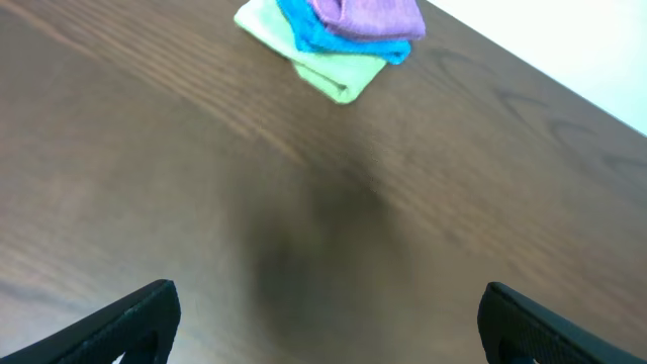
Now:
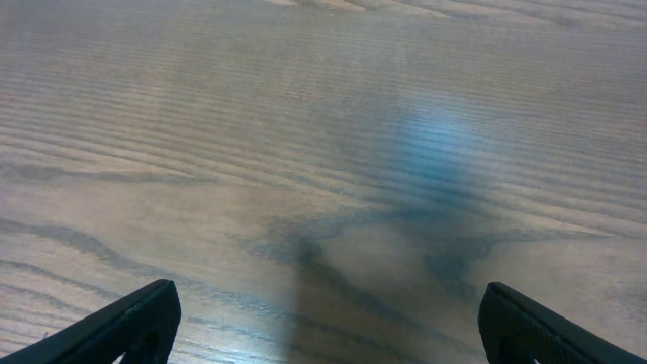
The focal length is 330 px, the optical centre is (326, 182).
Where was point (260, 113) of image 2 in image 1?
[182, 251]
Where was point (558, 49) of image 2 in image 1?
[438, 261]
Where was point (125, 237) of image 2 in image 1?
out of view
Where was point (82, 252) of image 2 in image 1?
out of view
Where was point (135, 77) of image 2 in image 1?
[66, 164]
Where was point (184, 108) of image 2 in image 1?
[108, 221]
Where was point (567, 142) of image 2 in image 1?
[414, 349]
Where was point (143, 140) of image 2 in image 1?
[52, 245]
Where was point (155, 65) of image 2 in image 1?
[92, 157]
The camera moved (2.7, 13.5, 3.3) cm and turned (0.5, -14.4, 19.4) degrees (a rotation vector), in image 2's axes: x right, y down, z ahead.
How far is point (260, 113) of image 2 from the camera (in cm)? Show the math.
Same point in image 1: (182, 251)
Lens distortion: small
Corrected for the turn = (182, 251) rotated by (-0.5, 14.4, -19.4) degrees = (300, 277)
Disparity in y = 277 - 113 = 164 px
Pixels from centre = 277 - 182 = 95 px
Depth = (focal length * move down - pixels from centre * move ahead) / disparity = (330 * 13.5 - 95 * 3.3) / 164 = (4455 - 313.5) / 164 = 4141.5 / 164 = 25.3 cm
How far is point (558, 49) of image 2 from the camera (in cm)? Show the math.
Same point in image 1: (438, 261)
Lens distortion: small
Corrected for the turn = (438, 261) rotated by (-0.5, 14.4, -19.4) degrees = (565, 212)
Disparity in y = 212 - 49 = 163 px
Pixels from centre = 212 - 182 = 30 px
Depth = (focal length * move down - pixels from centre * move ahead) / disparity = (330 * 13.5 - 30 * 3.3) / 163 = (4455 - 99) / 163 = 4356 / 163 = 26.7 cm
